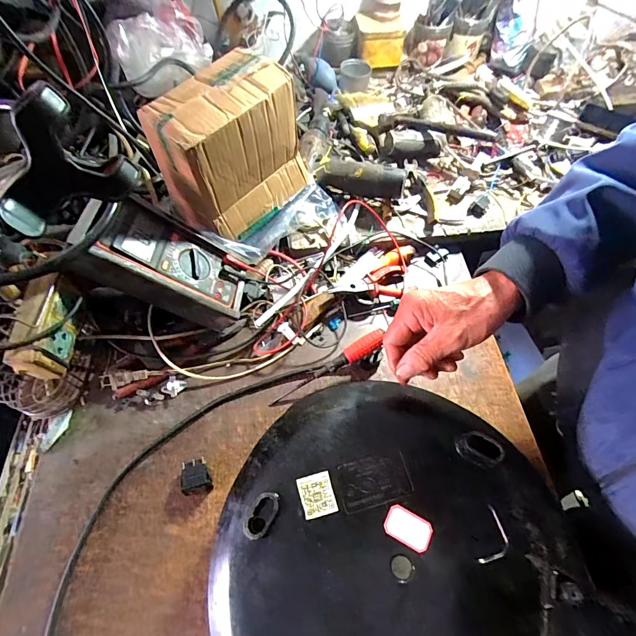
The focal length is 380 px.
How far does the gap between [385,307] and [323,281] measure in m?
0.101

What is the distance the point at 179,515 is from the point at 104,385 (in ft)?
0.625

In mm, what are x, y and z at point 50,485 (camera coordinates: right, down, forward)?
(-307, 192, 433)

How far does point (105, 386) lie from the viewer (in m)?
0.484

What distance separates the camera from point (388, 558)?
0.318 metres

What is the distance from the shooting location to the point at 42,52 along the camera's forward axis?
50.8 centimetres

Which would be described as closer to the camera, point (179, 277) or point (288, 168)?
point (179, 277)

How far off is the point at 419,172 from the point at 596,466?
1.707 ft

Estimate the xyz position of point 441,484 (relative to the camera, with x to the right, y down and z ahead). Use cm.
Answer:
(11.0, 14.9, 33.8)

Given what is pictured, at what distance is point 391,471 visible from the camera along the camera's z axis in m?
0.344

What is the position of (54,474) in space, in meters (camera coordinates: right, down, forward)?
(-0.306, 0.182, 0.439)

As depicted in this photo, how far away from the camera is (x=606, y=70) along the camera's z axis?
80.4 centimetres

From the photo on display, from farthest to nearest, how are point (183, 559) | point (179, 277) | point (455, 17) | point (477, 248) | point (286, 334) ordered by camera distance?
1. point (455, 17)
2. point (477, 248)
3. point (286, 334)
4. point (179, 277)
5. point (183, 559)

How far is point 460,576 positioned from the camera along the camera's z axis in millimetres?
313

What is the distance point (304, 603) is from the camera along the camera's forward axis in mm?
304

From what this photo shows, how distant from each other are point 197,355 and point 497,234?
502 mm

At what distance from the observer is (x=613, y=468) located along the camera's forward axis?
32.3cm

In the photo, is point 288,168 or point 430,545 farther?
point 288,168

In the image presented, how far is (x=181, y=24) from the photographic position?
2.085 ft

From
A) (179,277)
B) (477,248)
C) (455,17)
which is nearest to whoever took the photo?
(179,277)

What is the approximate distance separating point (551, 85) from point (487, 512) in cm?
91.9

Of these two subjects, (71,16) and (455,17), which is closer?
(71,16)

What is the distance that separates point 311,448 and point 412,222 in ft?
1.373
